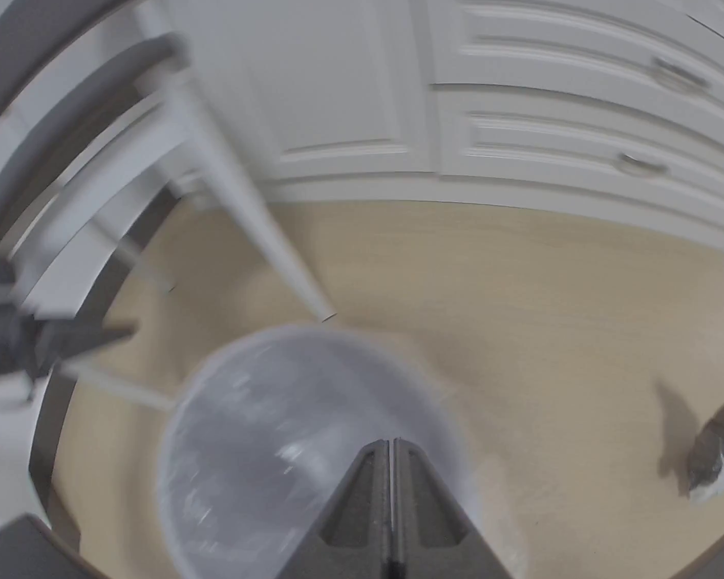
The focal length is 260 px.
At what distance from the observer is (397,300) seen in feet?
1.52

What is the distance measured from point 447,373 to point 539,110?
45.1 centimetres

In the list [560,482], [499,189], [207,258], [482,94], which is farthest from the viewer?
[207,258]

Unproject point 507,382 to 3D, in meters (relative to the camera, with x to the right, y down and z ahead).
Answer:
(0.213, 0.136, 0.341)

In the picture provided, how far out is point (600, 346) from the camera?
0.32 m

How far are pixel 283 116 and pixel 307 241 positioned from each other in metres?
0.27

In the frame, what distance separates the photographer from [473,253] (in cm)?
48.0

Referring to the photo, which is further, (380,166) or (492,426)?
(380,166)

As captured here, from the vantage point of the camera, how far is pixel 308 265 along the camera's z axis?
0.56m

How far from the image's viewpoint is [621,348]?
30.8 centimetres

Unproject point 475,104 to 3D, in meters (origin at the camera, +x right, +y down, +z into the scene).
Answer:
(0.180, -0.307, 0.364)

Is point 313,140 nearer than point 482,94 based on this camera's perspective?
No

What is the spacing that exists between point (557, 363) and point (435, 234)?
0.33 m

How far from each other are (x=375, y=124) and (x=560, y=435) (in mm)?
597

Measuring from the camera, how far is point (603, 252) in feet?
1.33

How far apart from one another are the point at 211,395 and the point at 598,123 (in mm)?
623

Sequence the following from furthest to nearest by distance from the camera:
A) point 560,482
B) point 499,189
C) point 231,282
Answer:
point 231,282, point 499,189, point 560,482

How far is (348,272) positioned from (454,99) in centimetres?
36.4

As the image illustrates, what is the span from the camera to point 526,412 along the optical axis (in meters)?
0.31

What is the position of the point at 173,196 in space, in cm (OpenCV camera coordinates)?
(-75.3, -37.6, 91.9)

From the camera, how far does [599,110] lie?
0.913 ft

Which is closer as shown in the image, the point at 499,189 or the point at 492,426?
the point at 492,426

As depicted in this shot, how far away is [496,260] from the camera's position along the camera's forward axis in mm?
459
